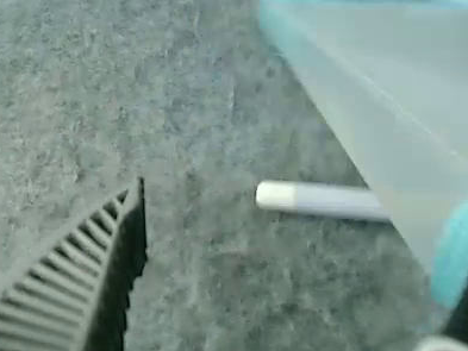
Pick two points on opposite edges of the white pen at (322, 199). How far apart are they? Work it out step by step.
Physical size ≈ 1.2 cm
Opposite edges: (322, 215), (324, 184)
Apparent size = √((324 − 322)² + (215 − 184)²) = 31 px
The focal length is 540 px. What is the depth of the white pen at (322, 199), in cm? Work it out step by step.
Depth = focal length × physical size ÷ apparent size = 540 × 1.2 ÷ 31 = 20.9 cm
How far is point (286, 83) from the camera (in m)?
0.25
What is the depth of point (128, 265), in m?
0.11
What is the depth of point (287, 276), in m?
0.21
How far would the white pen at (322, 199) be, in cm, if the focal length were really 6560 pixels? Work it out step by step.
Depth = focal length × physical size ÷ apparent size = 6560 × 1.2 ÷ 31 = 253.9 cm
